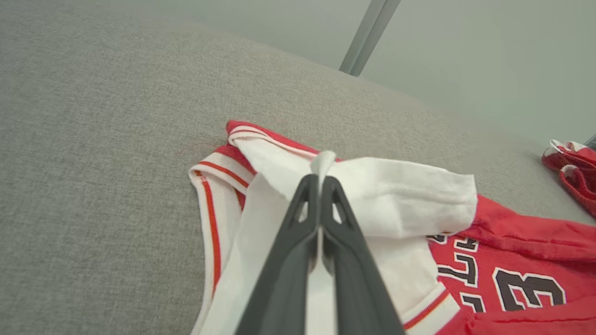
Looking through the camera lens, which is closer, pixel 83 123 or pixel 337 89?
pixel 83 123

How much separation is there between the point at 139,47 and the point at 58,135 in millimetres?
125

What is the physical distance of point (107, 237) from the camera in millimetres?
142

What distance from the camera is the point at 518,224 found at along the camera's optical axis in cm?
23.9

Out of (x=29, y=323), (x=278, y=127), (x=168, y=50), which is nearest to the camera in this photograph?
(x=29, y=323)

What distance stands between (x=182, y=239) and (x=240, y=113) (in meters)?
0.119

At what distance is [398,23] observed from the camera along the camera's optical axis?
673 millimetres

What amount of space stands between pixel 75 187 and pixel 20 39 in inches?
6.01

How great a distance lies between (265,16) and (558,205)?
613 mm

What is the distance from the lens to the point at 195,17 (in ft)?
2.027

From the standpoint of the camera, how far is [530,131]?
947 millimetres

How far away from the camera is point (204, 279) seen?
0.478ft

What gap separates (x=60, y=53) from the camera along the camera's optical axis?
0.716 ft

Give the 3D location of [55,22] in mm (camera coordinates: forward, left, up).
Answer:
(245, 204, 122)

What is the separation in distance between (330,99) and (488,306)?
0.230 metres

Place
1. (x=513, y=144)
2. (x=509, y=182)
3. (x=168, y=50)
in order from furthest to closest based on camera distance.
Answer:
(x=513, y=144), (x=509, y=182), (x=168, y=50)

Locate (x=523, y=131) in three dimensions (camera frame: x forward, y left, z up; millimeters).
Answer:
(944, -751, 120)

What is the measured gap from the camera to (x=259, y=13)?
62.8 centimetres

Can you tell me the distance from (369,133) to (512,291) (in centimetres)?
17.3

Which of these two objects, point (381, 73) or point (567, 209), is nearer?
point (567, 209)

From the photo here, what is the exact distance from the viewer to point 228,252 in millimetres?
155

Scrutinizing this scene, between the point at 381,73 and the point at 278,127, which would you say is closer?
the point at 278,127

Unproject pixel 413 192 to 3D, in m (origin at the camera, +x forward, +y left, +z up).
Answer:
(0.151, -0.060, -0.013)
